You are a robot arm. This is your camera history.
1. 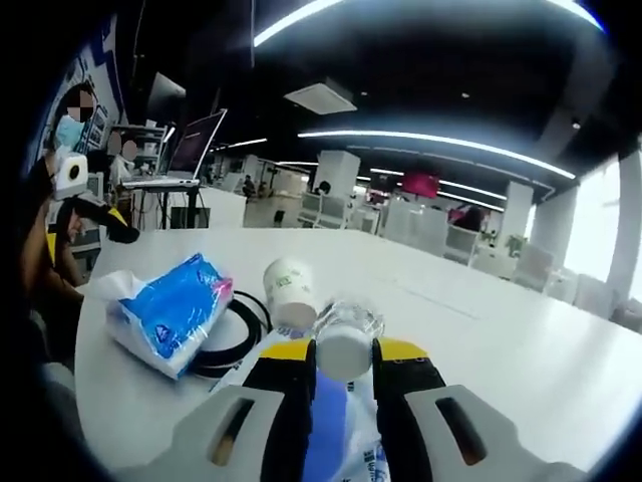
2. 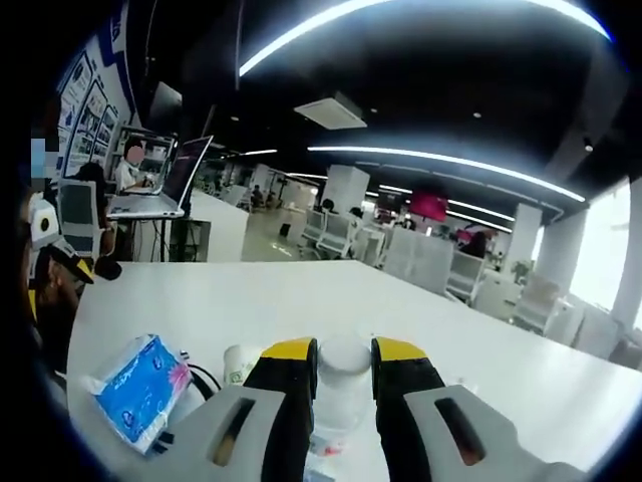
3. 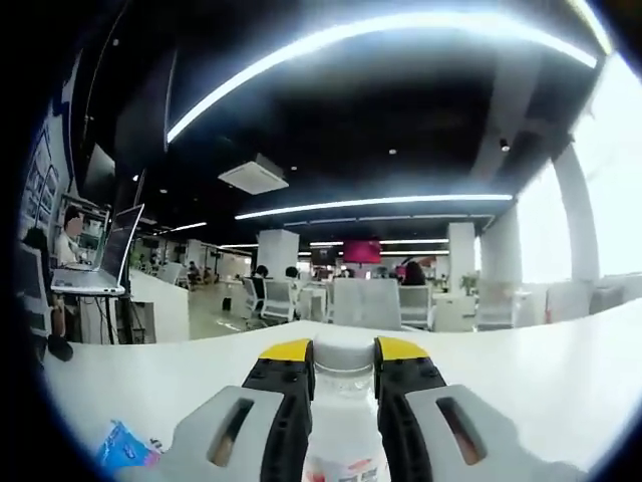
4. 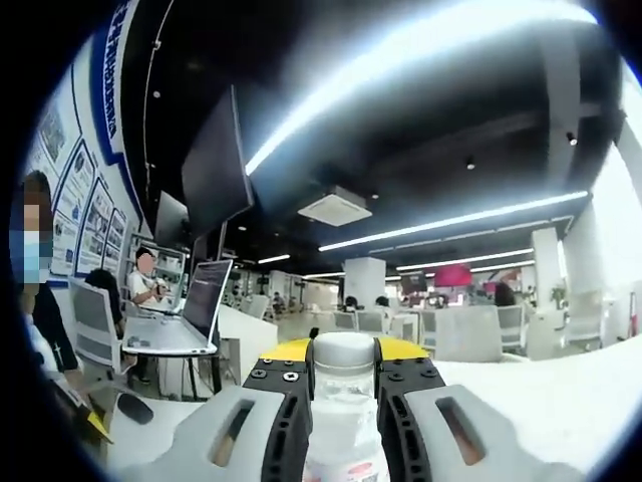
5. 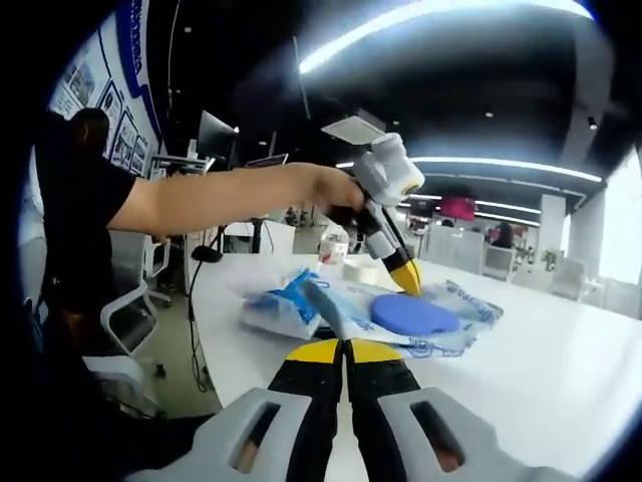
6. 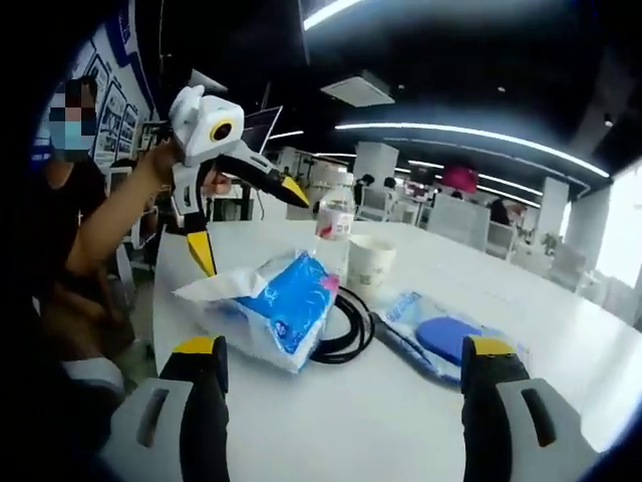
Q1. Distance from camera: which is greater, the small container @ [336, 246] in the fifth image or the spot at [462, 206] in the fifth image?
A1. spot at [462, 206] in the fifth image

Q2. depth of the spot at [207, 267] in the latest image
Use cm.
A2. 17.0

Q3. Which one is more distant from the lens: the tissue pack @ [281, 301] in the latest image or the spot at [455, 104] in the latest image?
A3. spot at [455, 104] in the latest image

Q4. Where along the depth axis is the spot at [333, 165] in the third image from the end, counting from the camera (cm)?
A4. 268.1

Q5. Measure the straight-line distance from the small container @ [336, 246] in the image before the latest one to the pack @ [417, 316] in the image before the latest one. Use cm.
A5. 28.0

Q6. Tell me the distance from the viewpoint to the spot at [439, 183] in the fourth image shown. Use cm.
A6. 275.1

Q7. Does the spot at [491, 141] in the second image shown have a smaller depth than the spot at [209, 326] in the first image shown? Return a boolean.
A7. False

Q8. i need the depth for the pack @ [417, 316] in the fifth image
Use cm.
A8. 19.5

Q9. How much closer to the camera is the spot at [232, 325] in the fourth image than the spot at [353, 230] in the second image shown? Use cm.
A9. 146.6

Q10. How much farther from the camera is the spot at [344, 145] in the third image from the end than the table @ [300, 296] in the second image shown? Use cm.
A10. 175.5

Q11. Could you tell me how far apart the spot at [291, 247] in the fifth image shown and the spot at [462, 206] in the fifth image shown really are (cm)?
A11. 278.5

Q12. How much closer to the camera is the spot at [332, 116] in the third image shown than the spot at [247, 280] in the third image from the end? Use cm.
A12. 320.2

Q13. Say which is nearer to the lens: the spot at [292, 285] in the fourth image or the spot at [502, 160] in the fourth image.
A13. spot at [502, 160] in the fourth image

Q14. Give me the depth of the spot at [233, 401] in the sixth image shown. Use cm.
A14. 11.7

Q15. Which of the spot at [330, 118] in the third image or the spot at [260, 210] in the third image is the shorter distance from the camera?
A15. spot at [330, 118] in the third image

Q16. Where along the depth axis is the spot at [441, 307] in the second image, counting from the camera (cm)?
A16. 75.3

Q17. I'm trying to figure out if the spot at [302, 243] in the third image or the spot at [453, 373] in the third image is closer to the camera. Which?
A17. spot at [453, 373] in the third image

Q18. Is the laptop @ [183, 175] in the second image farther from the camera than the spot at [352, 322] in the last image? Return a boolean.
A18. True

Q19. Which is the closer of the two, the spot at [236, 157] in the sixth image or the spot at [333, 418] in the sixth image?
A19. spot at [333, 418] in the sixth image

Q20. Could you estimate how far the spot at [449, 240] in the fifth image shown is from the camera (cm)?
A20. 155.0

